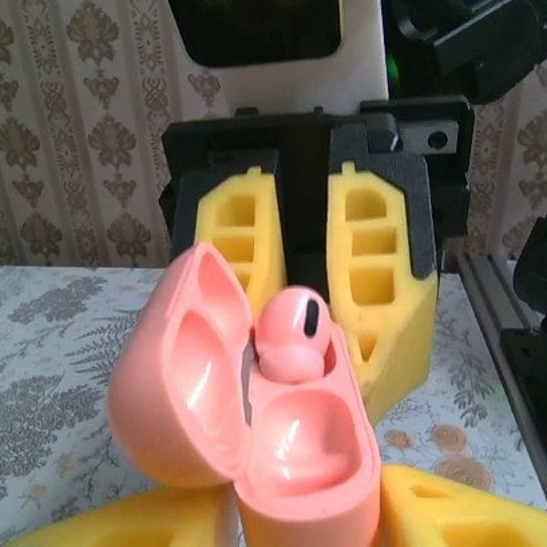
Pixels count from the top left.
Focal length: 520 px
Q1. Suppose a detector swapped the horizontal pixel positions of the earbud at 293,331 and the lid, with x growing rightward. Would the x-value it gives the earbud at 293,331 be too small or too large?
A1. too small

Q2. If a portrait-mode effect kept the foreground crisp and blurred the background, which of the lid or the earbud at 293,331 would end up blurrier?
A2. the earbud

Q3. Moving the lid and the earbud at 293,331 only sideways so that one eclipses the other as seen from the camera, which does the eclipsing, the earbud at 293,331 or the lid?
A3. the lid

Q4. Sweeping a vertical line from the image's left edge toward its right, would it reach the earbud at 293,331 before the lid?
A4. no

